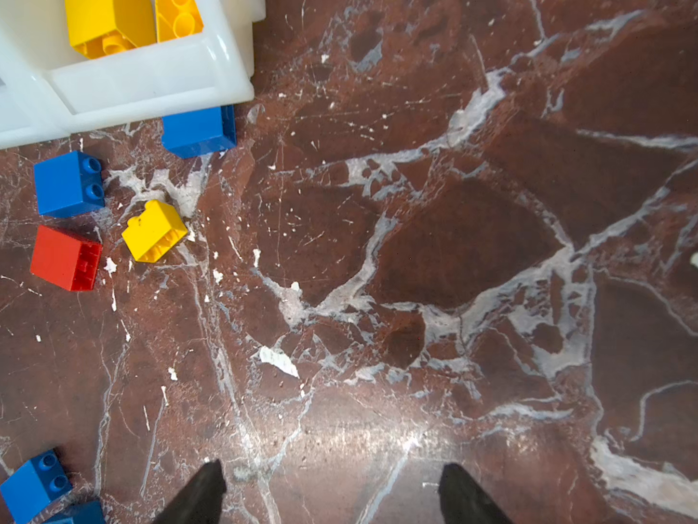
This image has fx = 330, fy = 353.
Of the yellow lego at column 157, row 230 or the blue lego at column 38, row 483, which would a left-moving sweep hit last?
Answer: the blue lego
To pan the camera from the red lego at column 67, row 256 toward the yellow brick at column 180, row 20, which way should it not turn, left or right?
Answer: left
If the image were wrongly displayed as its mirror image, which way would one look from the yellow brick at column 180, row 20 to find the red lego at column 67, row 256, right or left?
Answer: right
A point further along the ray from the blue lego at column 38, row 483 past the yellow lego at column 157, row 230 lies on which side of the yellow lego at column 157, row 230, left or right?
Answer: right
In a y-up frame laid over the photo, is the y component of the offset vector from the red lego at column 67, row 256 toward the blue lego at column 38, row 483 negative or positive?
Answer: negative
